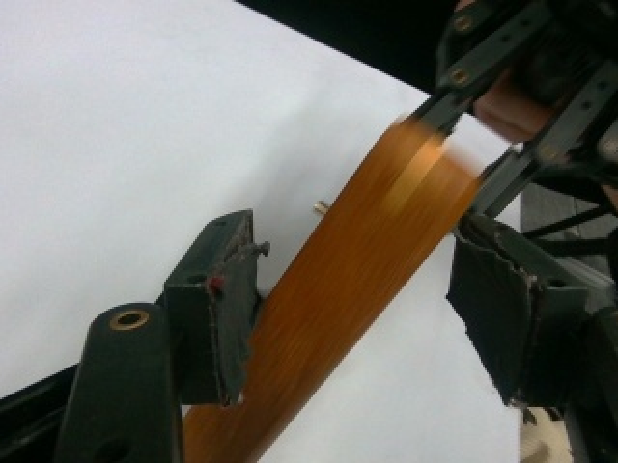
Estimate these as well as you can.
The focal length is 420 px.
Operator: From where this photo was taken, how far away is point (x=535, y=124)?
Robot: 21.3 cm
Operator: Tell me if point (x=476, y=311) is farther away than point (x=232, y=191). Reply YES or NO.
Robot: NO
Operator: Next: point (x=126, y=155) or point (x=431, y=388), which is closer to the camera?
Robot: Point (x=431, y=388)
